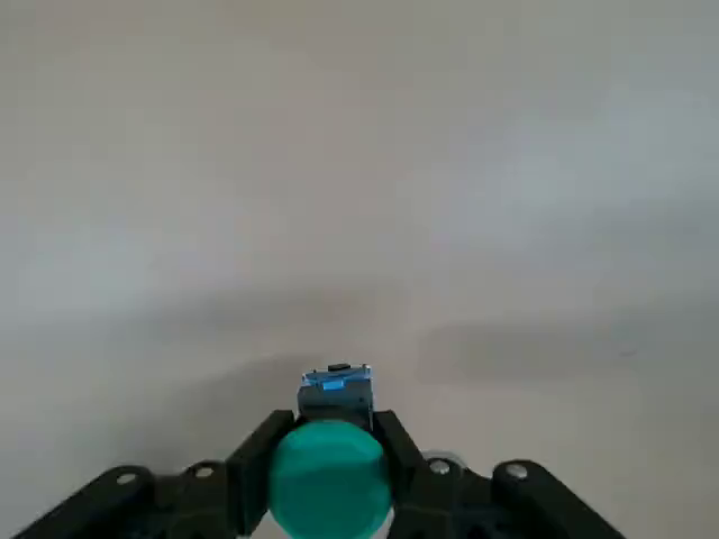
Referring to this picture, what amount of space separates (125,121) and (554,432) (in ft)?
1.180

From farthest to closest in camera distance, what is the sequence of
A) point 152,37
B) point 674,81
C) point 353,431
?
1. point 152,37
2. point 674,81
3. point 353,431

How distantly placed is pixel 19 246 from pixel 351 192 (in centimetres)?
24.2

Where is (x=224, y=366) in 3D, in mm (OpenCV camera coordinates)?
(-95, 66, 302)

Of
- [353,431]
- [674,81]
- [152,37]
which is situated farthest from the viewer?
[152,37]

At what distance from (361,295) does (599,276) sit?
6.09 inches

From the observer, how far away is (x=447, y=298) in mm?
287

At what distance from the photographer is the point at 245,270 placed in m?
0.297

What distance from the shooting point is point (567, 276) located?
0.280 meters

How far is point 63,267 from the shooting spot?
1.011 ft

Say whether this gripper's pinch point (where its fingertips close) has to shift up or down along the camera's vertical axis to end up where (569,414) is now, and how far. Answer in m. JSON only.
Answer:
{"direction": "down", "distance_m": 0.040}

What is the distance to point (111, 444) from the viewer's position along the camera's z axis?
0.312 metres

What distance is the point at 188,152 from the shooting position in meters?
0.297

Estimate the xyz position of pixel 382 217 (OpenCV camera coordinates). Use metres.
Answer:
(0.014, -0.036, 0.288)

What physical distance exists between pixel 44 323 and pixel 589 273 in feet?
1.244

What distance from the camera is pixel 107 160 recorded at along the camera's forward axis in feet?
0.990

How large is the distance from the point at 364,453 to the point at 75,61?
334 mm

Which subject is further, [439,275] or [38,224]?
[38,224]

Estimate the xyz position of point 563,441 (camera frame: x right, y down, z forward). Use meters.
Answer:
(0.134, 0.112, 0.285)

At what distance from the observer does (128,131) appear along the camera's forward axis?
0.983 feet

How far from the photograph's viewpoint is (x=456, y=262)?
0.286 meters

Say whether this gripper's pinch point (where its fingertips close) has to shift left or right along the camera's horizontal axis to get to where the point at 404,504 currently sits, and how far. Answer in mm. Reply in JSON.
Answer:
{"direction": "right", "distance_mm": 17}

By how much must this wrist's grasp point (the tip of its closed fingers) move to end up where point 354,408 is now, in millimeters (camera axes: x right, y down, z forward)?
(6, -10, -13)

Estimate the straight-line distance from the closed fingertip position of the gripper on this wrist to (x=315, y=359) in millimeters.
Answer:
143

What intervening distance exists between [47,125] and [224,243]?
15.2 centimetres

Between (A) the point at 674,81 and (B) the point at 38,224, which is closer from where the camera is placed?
(A) the point at 674,81

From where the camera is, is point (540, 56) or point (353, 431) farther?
point (540, 56)
